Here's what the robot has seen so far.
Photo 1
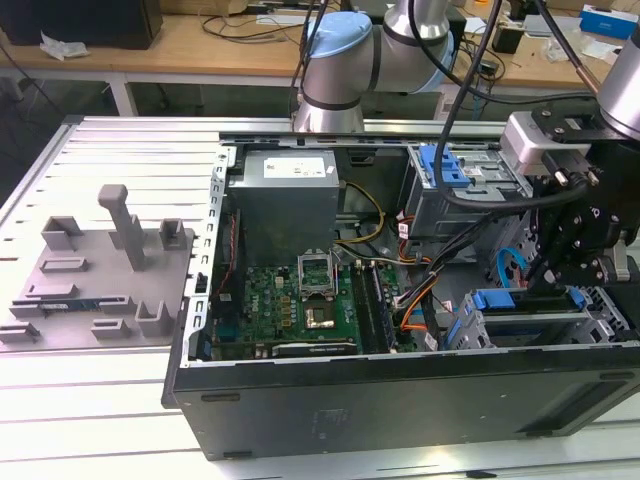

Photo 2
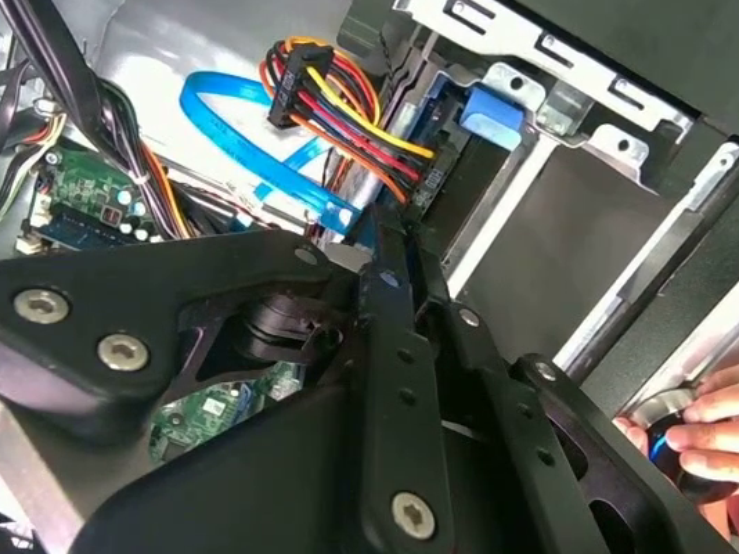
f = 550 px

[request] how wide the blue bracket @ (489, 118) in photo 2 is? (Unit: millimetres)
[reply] 17 millimeters
